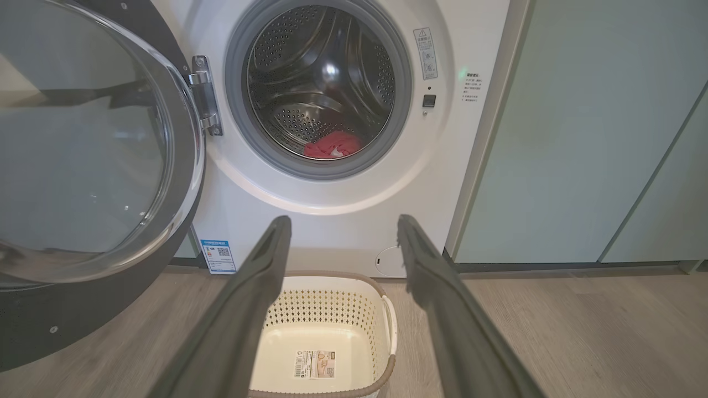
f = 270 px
1. the depth at the warning label at 425,52? (in cm) Digits only.
45.0
2. Camera-to-pixel 579,231 range? (in cm) Digits only.
65.3
3. Find the real distance, not the image one, between the warning label at 425,52 and pixel 579,231. (in cm) Digits only.
59.0
